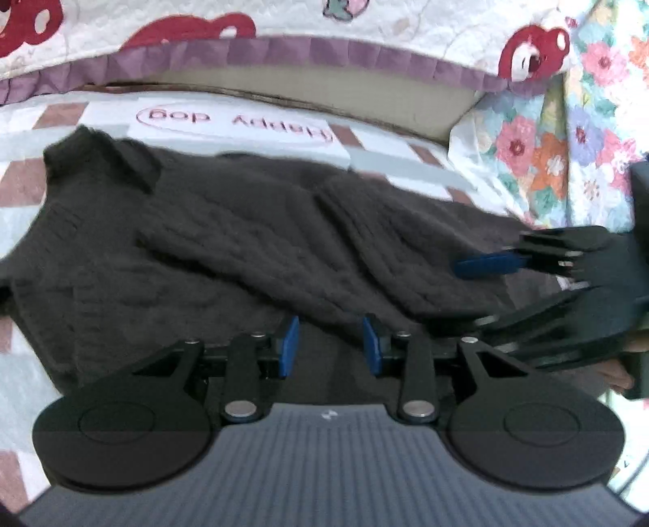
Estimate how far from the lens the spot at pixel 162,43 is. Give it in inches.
11.7 in
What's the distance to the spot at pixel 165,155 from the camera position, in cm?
22.2 cm
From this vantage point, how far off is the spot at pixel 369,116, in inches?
20.7 in
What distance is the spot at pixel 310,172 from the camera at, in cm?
27.6 cm
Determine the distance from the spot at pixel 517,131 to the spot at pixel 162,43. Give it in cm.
76.7 cm
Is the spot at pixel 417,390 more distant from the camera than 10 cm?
No
